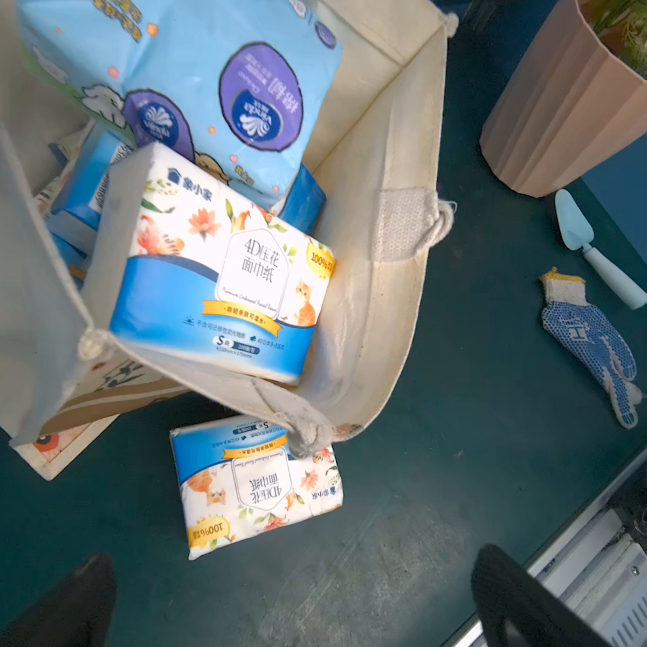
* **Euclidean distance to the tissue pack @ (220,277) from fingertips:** 11.4 centimeters
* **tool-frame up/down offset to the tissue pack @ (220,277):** up: 3.5 centimeters
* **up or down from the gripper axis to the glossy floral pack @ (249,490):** down
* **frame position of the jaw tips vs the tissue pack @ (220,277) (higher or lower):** lower
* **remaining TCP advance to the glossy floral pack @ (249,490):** 13.2 centimeters
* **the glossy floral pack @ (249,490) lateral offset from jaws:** left: 3.2 centimeters
